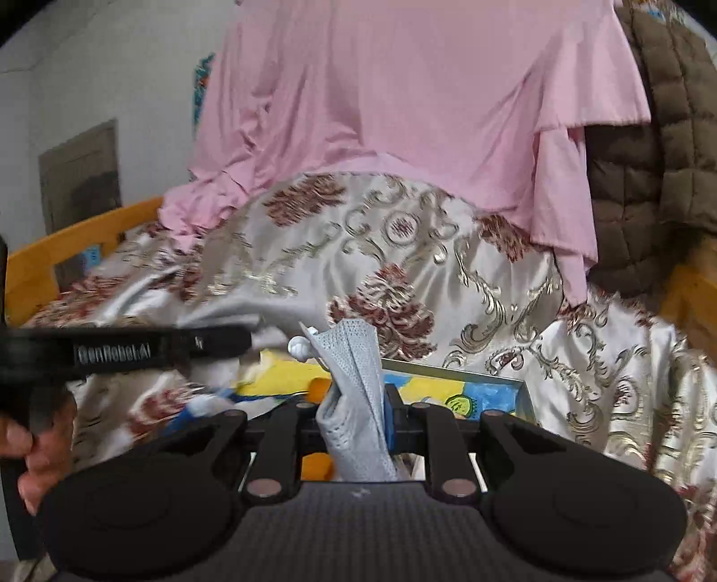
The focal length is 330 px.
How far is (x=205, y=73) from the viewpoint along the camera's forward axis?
2.855 feet

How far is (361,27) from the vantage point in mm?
687

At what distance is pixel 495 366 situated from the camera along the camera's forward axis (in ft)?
1.38

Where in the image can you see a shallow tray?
(474, 378)

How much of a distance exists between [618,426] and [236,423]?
0.36m

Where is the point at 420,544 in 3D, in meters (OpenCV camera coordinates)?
(0.009, 0.036, 0.041)

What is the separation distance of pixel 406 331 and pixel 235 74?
3.195 feet

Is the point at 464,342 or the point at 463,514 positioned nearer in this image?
the point at 463,514

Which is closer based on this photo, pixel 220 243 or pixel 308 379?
pixel 308 379

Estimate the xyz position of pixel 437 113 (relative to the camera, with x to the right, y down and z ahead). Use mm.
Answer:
(200, -532, 764)

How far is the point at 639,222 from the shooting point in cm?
42.7

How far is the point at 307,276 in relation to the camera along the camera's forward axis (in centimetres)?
49.1

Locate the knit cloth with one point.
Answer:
(354, 385)

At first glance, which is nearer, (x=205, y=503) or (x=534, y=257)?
(x=205, y=503)

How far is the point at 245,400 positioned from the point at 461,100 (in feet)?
2.86

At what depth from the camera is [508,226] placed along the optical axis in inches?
22.37

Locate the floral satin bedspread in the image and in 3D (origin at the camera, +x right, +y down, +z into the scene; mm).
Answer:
(403, 251), at (63, -92, 507)

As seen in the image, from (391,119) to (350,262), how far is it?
1.701 feet

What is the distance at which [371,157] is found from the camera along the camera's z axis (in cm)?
66.8

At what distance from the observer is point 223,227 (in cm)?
61.7
